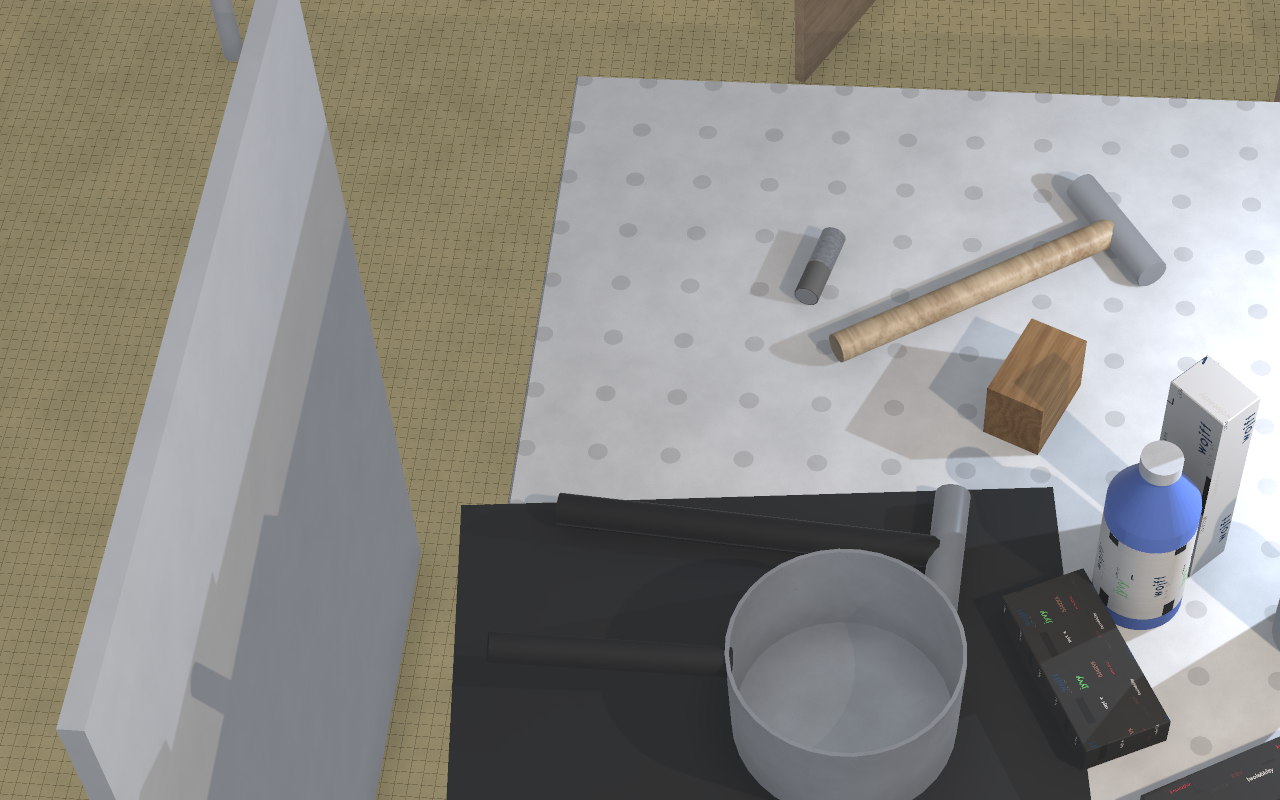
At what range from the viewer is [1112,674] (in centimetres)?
181.7

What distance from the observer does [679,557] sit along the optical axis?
6.338 feet

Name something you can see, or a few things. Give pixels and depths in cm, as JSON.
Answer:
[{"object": "bottle", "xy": [1147, 538], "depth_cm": 177.8}, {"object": "box", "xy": [1211, 445], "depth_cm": 177.0}]

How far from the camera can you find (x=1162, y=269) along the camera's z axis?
6.765ft

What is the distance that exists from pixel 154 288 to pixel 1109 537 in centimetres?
169.5

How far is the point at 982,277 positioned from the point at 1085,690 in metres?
0.394

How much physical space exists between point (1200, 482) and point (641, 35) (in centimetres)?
174.7

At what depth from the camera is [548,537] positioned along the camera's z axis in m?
1.949

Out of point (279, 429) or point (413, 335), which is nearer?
point (279, 429)

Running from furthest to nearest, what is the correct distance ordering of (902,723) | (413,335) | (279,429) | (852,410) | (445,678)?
(413,335) > (445,678) > (279,429) > (852,410) > (902,723)

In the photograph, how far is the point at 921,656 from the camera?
6.113 feet

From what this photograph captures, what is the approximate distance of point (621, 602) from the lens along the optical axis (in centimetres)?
191.0

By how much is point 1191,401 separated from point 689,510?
1.297 ft

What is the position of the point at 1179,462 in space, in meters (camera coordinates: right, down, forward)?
(0.376, 0.044, 1.752)

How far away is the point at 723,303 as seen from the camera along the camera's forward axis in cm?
208.2

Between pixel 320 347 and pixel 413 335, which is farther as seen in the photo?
pixel 413 335

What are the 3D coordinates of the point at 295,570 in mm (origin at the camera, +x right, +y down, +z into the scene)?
(-317, 157, 2315)

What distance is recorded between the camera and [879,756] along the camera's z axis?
1718 mm
